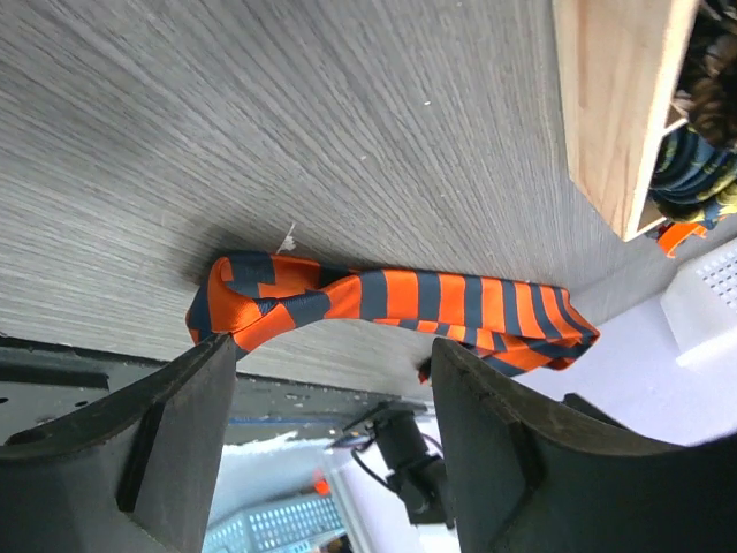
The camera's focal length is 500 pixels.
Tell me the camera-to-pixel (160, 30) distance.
11.4 cm
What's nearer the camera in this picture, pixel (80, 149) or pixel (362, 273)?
Pixel (80, 149)
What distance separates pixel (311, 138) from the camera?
16.7 cm
